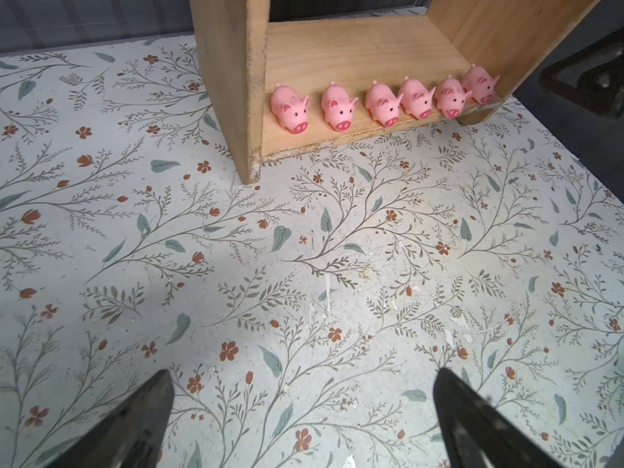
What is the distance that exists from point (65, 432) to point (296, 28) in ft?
1.55

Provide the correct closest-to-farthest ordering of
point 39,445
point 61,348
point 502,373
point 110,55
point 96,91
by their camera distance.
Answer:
1. point 39,445
2. point 61,348
3. point 502,373
4. point 96,91
5. point 110,55

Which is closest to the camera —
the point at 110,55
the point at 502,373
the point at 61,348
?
the point at 61,348

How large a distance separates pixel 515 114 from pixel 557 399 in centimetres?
44.9

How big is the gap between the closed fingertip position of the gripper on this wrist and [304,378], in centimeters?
17.2

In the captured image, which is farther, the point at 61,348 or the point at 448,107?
the point at 448,107

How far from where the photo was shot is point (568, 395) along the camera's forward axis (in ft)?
0.98

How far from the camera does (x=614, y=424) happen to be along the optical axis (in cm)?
29.7

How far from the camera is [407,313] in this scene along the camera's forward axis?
29.7cm

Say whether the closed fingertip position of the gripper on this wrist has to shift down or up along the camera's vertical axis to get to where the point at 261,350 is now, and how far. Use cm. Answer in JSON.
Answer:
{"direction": "down", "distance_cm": 5.3}

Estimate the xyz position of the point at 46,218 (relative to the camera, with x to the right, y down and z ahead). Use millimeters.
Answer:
(-266, -14, 254)

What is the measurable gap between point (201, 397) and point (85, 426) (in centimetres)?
8.5

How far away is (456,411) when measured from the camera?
8.2 cm

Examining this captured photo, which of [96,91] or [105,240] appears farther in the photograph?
[96,91]

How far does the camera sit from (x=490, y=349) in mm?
301

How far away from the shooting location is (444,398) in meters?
0.09

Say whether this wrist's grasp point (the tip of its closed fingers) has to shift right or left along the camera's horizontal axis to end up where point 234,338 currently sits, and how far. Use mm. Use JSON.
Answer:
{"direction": "left", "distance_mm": 70}

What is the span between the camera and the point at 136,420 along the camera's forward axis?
0.239 ft

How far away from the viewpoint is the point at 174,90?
0.36 meters

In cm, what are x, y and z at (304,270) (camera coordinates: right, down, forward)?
(-0.9, 3.8, 29.2)

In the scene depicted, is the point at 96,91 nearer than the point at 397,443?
No

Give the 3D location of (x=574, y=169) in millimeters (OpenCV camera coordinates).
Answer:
(457, -106, 475)

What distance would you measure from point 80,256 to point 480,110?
1.816 ft

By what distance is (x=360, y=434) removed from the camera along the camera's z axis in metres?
0.24

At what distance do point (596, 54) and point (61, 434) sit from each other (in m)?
0.52

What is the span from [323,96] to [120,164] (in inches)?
9.54

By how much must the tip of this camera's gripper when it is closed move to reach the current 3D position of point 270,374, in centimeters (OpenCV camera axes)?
(-3.4, 7.1, 14.9)
